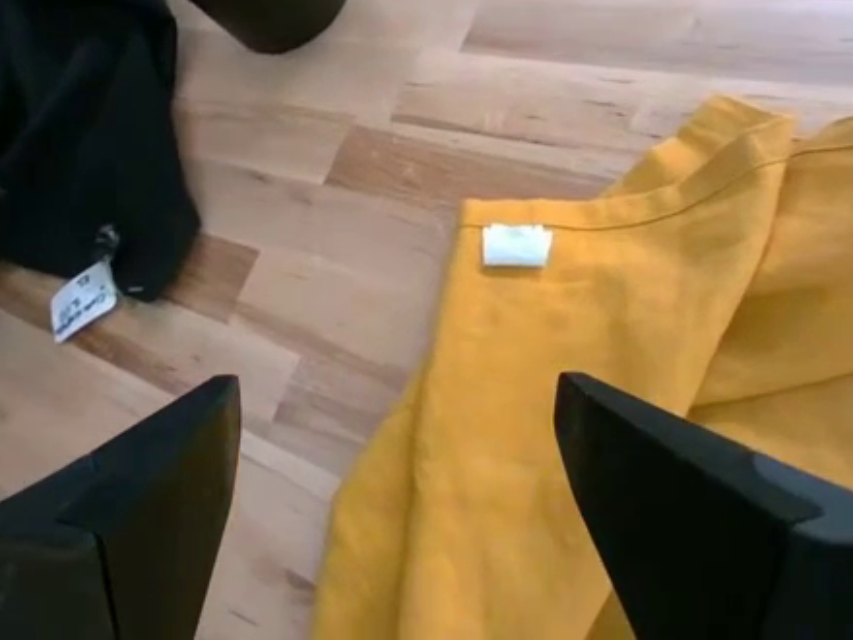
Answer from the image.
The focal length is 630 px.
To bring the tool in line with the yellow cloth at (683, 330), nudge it right.
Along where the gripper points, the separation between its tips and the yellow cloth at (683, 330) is 10.6 centimeters.
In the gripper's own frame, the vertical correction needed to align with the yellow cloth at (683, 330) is 3.4 centimeters down.
